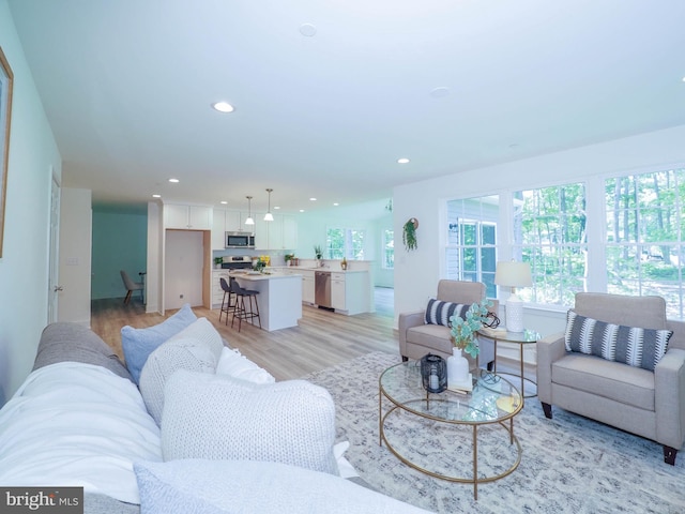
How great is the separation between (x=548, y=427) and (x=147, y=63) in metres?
3.77

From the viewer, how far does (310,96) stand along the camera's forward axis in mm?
2236

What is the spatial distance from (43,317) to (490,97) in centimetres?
425

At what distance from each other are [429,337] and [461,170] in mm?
2433

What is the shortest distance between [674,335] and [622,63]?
6.74ft

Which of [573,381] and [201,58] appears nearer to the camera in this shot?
[201,58]

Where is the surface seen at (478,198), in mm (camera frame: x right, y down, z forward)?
(1926, -823, 4340)

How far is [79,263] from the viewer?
5.35 meters

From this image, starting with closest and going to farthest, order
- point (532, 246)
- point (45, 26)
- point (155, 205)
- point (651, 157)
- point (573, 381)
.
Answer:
point (45, 26) → point (573, 381) → point (651, 157) → point (532, 246) → point (155, 205)

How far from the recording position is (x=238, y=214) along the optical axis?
25.4 ft

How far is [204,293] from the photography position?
24.7 feet

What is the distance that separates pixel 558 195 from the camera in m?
3.62

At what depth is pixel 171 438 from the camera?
79 centimetres

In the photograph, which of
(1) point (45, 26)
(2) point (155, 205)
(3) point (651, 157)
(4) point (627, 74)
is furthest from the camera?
(2) point (155, 205)

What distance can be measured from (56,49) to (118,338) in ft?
14.1

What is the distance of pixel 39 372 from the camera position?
45.4 inches

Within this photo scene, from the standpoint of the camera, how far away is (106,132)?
9.50 feet

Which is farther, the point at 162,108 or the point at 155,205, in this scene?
the point at 155,205

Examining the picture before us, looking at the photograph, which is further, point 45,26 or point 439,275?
point 439,275

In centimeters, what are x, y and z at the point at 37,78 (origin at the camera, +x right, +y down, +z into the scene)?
(-200, -117, 202)

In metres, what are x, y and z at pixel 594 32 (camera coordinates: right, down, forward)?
(1.31, -1.17, 1.60)

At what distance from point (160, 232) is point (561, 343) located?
7.28 metres

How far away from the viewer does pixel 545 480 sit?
1.83m
